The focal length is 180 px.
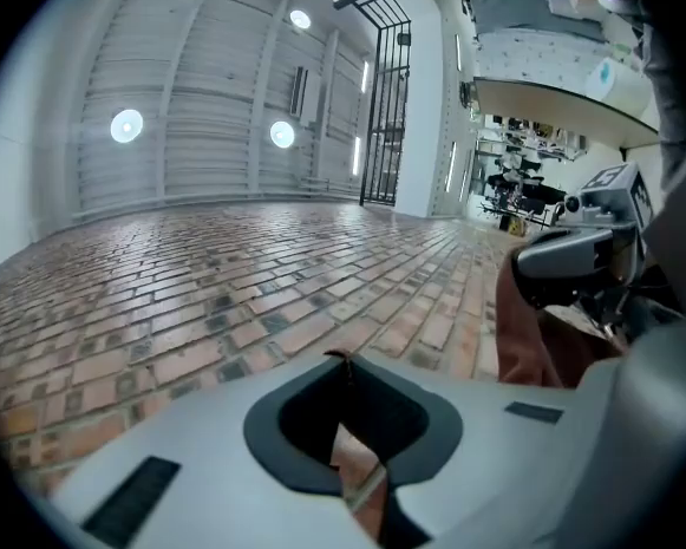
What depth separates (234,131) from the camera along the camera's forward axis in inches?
106.91

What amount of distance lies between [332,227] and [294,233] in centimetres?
32.5

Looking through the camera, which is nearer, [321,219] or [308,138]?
[321,219]

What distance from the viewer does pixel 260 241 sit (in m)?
0.746

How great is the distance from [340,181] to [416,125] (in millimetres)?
3171

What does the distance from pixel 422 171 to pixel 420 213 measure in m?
0.730

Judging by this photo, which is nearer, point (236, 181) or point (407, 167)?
point (407, 167)

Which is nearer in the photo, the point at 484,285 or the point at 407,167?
the point at 484,285

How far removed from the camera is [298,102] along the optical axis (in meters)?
3.144

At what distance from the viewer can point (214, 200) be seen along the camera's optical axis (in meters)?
2.811

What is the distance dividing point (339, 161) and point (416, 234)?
487.1 centimetres

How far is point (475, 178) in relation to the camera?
5249mm

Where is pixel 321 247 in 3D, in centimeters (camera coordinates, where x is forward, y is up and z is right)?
(74.9, 11.6, -9.1)

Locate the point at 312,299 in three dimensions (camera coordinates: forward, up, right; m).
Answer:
(0.398, -0.056, -0.069)

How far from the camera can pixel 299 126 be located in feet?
11.936

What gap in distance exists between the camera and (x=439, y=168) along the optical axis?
270.5cm

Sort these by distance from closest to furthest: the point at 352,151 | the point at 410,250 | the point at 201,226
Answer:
1. the point at 410,250
2. the point at 201,226
3. the point at 352,151

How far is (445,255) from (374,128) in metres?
3.775

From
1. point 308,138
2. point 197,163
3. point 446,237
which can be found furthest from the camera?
point 308,138

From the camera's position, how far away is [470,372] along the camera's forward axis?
0.238m

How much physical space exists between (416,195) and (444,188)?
1.234m

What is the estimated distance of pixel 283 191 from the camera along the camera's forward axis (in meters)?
3.960

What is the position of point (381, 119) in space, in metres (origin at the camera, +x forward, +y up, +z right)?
(2.911, 3.241, 0.811)
